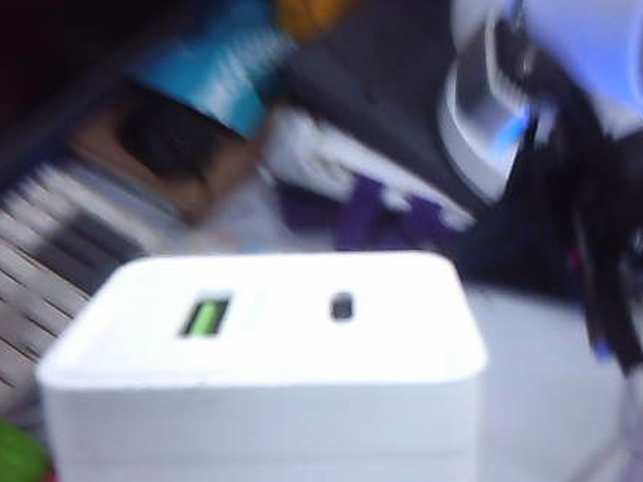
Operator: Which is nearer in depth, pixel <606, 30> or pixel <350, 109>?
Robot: Pixel <606, 30>
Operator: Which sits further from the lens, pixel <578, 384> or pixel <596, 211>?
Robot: Pixel <578, 384>
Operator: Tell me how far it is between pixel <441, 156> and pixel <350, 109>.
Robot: 10.0 cm
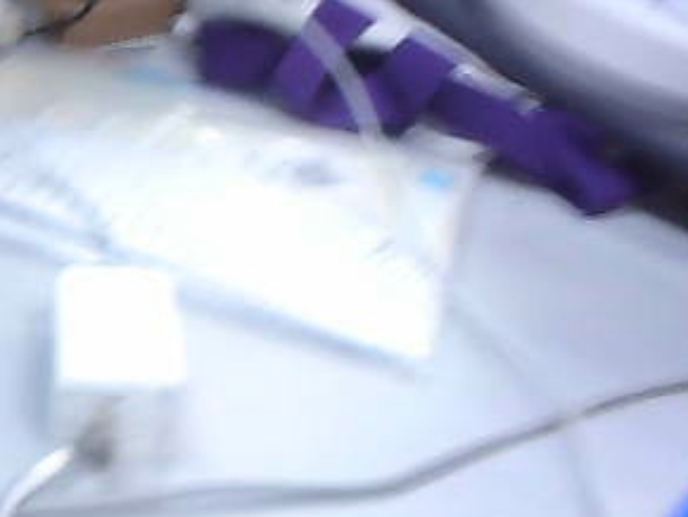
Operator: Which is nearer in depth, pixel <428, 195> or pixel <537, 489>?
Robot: Pixel <537, 489>
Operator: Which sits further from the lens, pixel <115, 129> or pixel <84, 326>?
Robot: Pixel <115, 129>
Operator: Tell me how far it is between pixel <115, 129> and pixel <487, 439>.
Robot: 25.3 cm
